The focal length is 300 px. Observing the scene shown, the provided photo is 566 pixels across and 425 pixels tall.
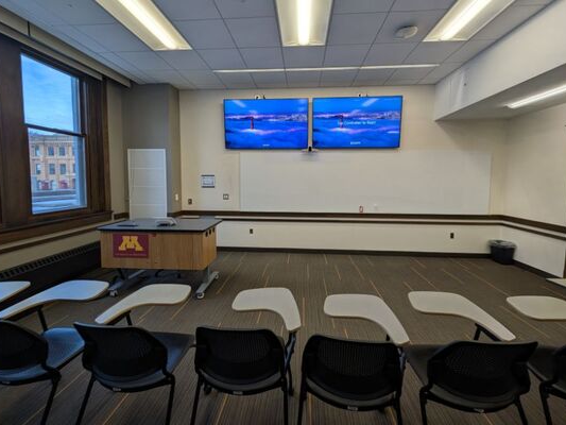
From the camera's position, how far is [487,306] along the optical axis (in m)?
3.50

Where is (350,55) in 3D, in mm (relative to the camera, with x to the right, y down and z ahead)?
(938, -2153, 4082)

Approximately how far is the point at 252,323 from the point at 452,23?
3884mm

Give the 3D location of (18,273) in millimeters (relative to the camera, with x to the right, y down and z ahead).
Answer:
(-2972, 688, 3387)

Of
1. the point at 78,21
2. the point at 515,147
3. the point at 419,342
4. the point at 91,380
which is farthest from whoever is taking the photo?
the point at 515,147

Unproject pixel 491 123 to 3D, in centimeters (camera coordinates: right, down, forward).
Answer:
(373, -158, 528)

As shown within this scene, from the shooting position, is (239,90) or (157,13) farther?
(239,90)

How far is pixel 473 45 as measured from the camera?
12.1ft

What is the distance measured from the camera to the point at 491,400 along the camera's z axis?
1.45 meters

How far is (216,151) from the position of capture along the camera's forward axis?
19.1 feet

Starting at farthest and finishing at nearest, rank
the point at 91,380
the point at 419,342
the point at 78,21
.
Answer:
the point at 78,21 → the point at 419,342 → the point at 91,380

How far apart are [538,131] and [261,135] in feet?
14.8

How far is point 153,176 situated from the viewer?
18.1 ft

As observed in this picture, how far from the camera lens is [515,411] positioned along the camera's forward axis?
6.30ft

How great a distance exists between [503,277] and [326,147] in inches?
139

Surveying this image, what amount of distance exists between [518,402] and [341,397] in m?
0.87

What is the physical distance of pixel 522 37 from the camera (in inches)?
124

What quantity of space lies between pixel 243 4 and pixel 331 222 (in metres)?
3.81

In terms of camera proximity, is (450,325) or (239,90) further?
(239,90)

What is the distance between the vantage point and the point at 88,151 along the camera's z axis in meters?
4.80

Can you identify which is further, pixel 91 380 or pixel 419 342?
pixel 419 342

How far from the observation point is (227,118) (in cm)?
564

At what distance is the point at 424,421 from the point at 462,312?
2.11 feet
